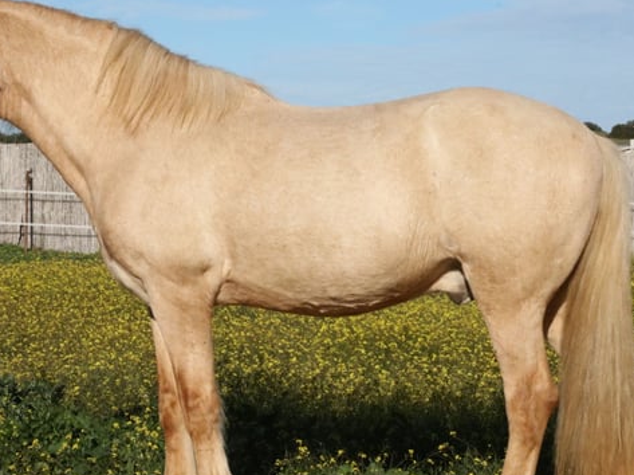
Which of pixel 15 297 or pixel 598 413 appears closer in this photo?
pixel 598 413

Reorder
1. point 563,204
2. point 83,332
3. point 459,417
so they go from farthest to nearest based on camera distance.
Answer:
point 83,332
point 459,417
point 563,204

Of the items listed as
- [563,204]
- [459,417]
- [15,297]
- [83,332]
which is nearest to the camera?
[563,204]

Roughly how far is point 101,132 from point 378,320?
6436 mm

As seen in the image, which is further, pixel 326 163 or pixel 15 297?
pixel 15 297

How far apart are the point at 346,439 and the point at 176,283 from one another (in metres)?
2.41

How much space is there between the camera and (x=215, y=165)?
565 centimetres

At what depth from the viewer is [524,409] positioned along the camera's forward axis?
5500 millimetres

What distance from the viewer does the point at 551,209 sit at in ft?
17.7

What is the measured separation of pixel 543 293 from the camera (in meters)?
5.45

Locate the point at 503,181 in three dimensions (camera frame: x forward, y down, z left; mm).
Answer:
(5369, -251, -843)

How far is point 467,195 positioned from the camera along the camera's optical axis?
5.38 meters

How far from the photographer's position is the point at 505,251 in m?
5.37

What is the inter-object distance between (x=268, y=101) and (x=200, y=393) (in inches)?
59.8

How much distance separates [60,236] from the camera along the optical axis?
2525cm

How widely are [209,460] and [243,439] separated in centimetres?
163

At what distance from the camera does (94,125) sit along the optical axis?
5932mm

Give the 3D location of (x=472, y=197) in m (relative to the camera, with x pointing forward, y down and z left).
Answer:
(5.37, -0.18, -0.71)

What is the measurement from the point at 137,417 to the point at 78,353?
2808 millimetres

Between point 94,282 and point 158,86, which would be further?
point 94,282

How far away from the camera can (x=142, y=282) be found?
5.80 metres

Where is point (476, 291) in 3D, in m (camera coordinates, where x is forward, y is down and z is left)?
(5.48, 0.25, -0.74)

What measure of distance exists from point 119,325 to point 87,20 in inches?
232
